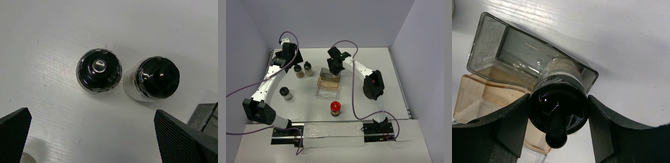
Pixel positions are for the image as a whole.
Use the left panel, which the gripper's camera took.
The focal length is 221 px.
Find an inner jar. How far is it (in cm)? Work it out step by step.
Pixel: (157, 77)
Endpoints: (142, 61), (160, 98)
Size in the image = sqrt((160 - 142)^2 + (98 - 61)^2) = 41 px
True size ≈ 5.3 cm
Depth = focal length * true size / size in the image = 221 * 5.3 / 41 = 28.6 cm
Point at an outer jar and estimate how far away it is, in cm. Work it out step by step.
Pixel: (99, 70)
Endpoints: (76, 71), (121, 71)
Size in the image = 121 - 76 = 45 px
True size ≈ 5.7 cm
Depth = focal length * true size / size in the image = 221 * 5.7 / 45 = 28.0 cm
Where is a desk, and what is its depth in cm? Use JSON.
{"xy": [145, 1], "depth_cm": 39.3}
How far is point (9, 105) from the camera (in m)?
0.375
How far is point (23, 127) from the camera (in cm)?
14.0
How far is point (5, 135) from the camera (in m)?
0.114
